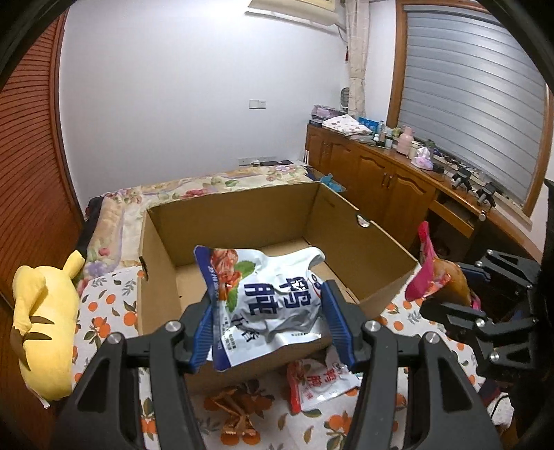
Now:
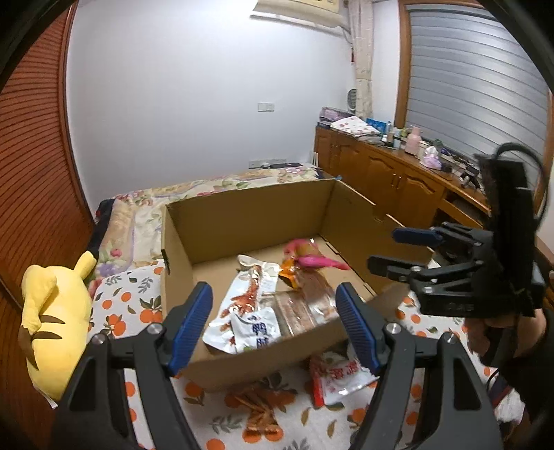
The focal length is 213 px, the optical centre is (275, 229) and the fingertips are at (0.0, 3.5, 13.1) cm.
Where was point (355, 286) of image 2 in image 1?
[339, 285]
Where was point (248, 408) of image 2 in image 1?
[226, 412]
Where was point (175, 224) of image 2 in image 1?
[156, 228]
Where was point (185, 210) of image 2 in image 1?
[167, 214]
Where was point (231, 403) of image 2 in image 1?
[209, 407]
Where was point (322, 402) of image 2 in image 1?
[299, 408]
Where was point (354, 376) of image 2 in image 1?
[332, 383]
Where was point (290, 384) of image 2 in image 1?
[267, 390]
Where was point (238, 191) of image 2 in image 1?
[222, 194]
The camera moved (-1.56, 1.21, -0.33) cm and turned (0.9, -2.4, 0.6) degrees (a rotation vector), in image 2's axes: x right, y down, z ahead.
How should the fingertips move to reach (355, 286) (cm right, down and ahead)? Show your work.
Same point in image 1: (339, 285)
Lens distortion: small
Without the rotation = (339, 285) rotated by (-0.9, 2.4, -0.6) degrees = (350, 289)
Disparity in x = 350 - 355 = -5 px, too small to triangulate
Depth by eye ≈ 33.2 cm
Right of the camera ≈ 13.6 cm
Down from the camera ≈ 9.6 cm
From the fingertips = (right, down, depth) - fingertips = (13.6, 9.6, 33.2) - (0.0, 3.5, 13.1) = (13.6, 6.1, 20.1) cm
If I closed now, would that point be between the fingertips? no
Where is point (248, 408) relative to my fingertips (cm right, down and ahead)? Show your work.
Same point in image 1: (226, 412)
Lens distortion: too large to triangulate
Depth by eye ≈ 17.4 cm
Right of the camera ≈ -2.9 cm
Down from the camera ≈ 20.0 cm
From the fingertips = (right, down, depth) - fingertips = (-2.9, 20.0, 17.4) - (0.0, 3.5, 13.1) = (-2.9, 16.5, 4.3) cm
If I closed now, would that point be between the fingertips? no
